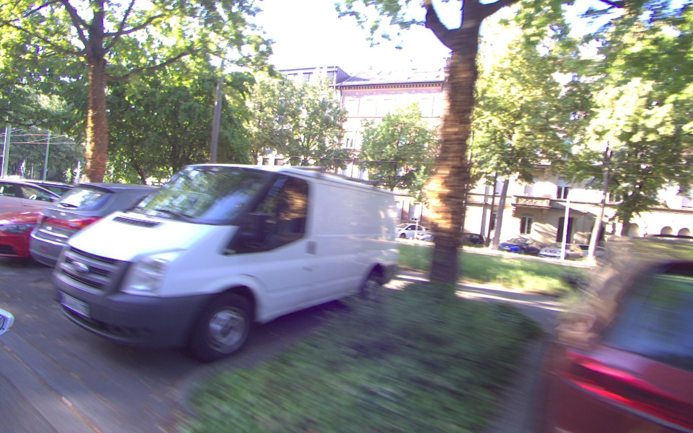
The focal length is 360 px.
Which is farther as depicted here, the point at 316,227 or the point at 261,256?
the point at 316,227

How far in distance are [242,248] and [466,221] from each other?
274 cm

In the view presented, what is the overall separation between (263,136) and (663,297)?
2944cm

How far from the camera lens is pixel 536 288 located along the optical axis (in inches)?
333

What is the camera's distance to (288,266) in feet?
13.2

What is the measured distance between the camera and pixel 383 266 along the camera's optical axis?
19.9 feet

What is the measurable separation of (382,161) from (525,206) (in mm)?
15327

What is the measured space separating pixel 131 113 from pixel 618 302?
745 inches

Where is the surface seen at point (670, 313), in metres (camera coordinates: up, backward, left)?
(-0.36, -1.52, -1.37)

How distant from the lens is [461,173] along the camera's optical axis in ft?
14.8

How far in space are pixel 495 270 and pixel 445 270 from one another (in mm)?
5642

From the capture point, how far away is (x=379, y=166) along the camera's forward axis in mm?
32135

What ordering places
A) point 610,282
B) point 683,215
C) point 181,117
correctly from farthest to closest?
point 683,215
point 181,117
point 610,282

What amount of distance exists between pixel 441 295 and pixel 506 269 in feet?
22.0

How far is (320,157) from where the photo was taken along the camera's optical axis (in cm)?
3428

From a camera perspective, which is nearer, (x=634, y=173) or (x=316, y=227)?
(x=316, y=227)

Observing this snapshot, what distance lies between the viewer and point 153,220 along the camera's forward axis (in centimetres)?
340

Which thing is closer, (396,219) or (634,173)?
(396,219)

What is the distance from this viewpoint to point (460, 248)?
14.7 ft

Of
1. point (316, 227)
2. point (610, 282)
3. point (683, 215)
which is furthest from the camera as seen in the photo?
point (683, 215)

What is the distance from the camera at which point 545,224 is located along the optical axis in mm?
35711

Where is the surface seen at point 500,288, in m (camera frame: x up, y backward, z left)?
(-1.44, -8.65, -3.70)

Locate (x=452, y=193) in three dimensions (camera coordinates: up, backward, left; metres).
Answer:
(0.39, -4.48, -1.31)
